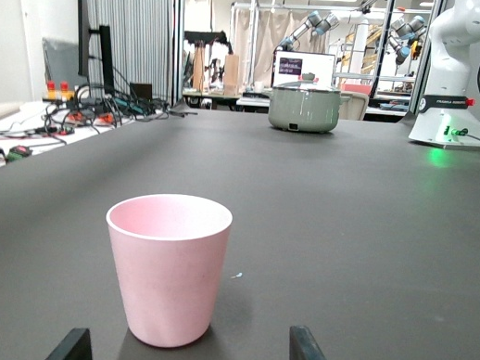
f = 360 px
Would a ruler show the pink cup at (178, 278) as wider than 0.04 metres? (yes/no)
Yes.

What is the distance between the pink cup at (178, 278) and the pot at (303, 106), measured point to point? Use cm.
About 109.6 centimetres.

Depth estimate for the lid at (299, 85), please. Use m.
Its depth is about 1.212 metres.

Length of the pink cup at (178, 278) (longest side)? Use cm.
I'd put the pink cup at (178, 278) at 10.2 centimetres.

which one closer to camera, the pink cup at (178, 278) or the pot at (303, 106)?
Should be the pink cup.

